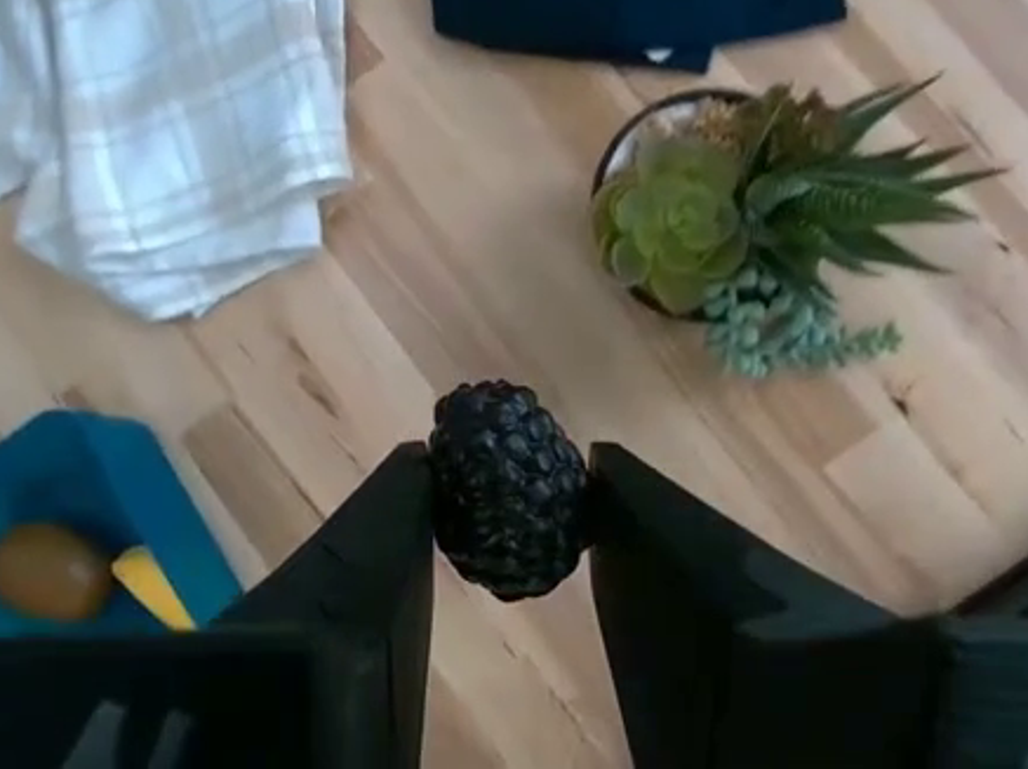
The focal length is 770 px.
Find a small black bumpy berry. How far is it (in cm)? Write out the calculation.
Location: (506, 459)
Edge pixels: (501, 383), (518, 598)
Size in the image = sqrt((518 - 501)^2 + (598 - 383)^2) = 216 px
Real size: about 2.8 cm
Depth = focal length * real size / size in the image = 770 * 2.8 / 216 = 10.0 cm
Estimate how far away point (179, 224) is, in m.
0.407
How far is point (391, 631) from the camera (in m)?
0.064
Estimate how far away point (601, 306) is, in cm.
39.3
